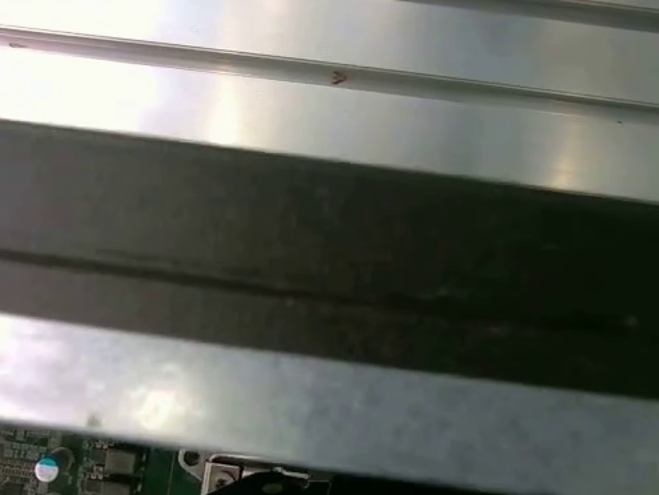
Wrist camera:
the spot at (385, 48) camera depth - 8 in
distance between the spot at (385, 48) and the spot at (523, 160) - 3 in
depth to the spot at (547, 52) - 8 in
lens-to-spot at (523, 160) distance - 8 in
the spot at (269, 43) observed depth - 8 in
